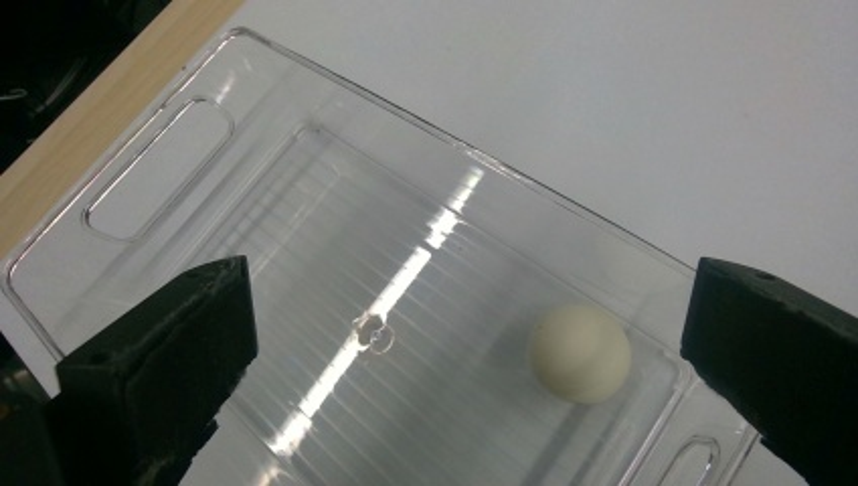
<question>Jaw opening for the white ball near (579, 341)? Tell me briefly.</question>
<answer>About 0.039 m, judging by the image.</answer>
